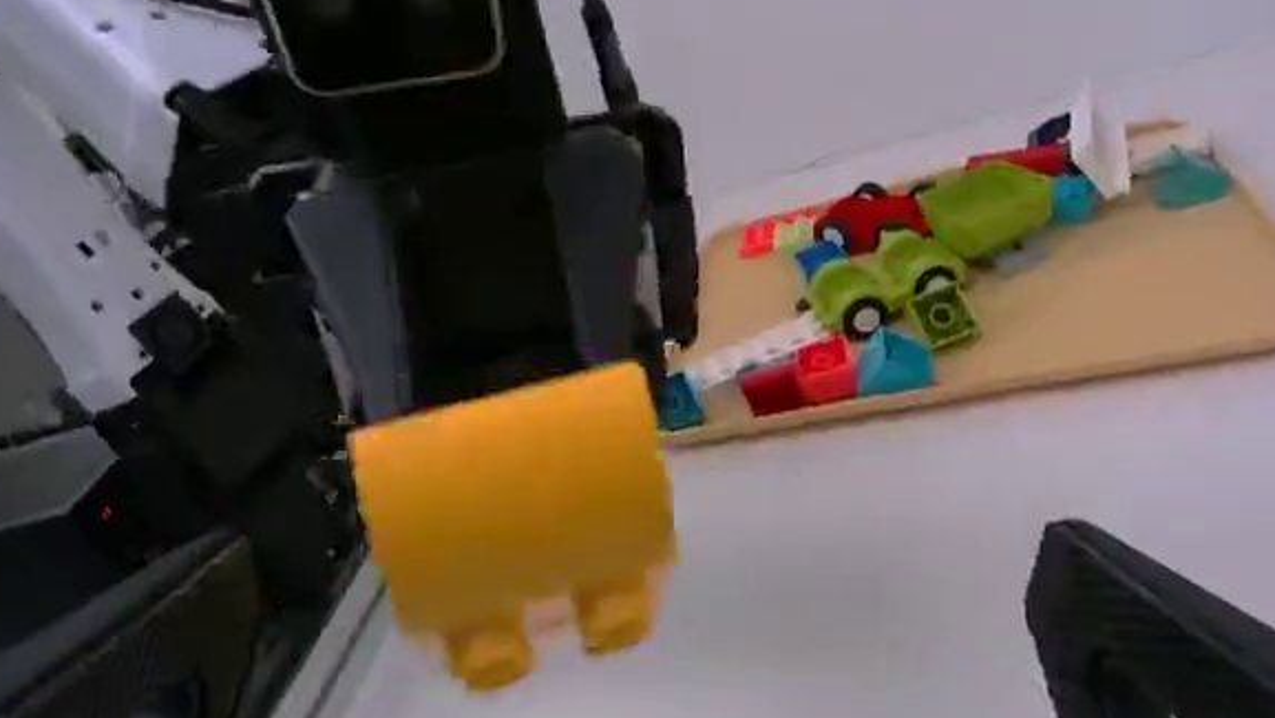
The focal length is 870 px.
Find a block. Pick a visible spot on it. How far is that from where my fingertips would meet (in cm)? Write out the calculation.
Where the fingertips would meet: at (647, 575), depth ≈ 9.5 cm
Block: at (518, 495), depth ≈ 9.4 cm
Ahead = object depth − fingertip depth = 9.4 − 9.5 = -0.1 cm
Right of the fingertips ≈ -1.4 cm
Down from the fingertips ≈ -0.9 cm
Straight-line distance = √(ahead² + right² + down²) = √((-0.1)² + (-1.4)² + (-0.9)²) = 1.7 cm
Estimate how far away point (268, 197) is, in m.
0.195
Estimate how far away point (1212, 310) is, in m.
0.455
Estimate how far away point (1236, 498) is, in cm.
36.2
